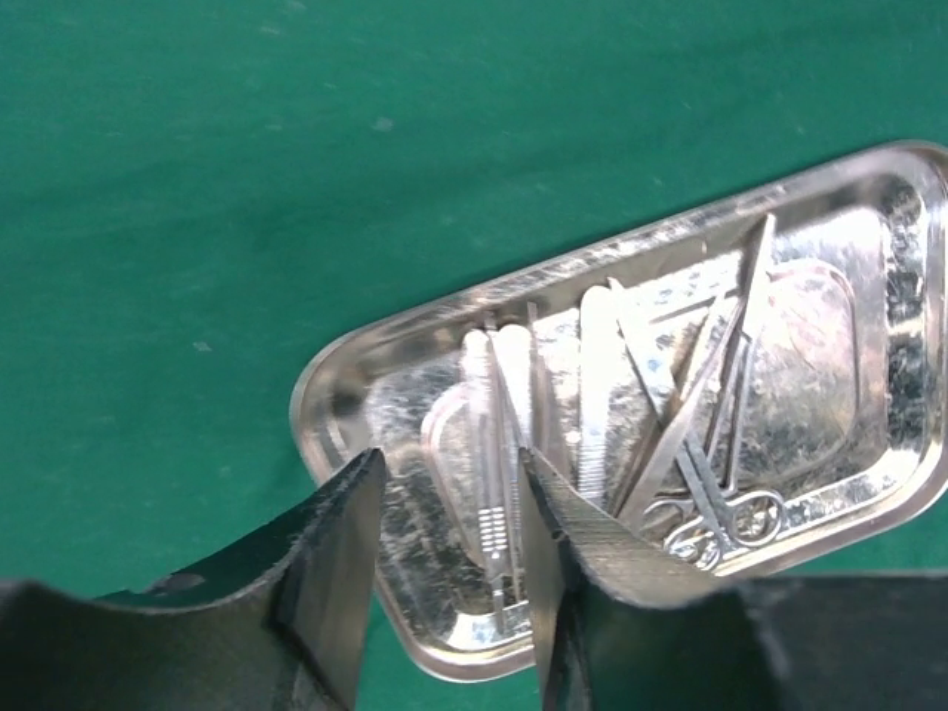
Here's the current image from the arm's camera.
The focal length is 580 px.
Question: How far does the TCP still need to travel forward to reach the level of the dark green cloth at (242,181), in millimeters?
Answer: approximately 72 millimeters

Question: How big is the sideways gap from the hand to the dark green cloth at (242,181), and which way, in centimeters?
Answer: left: 6.3 centimeters

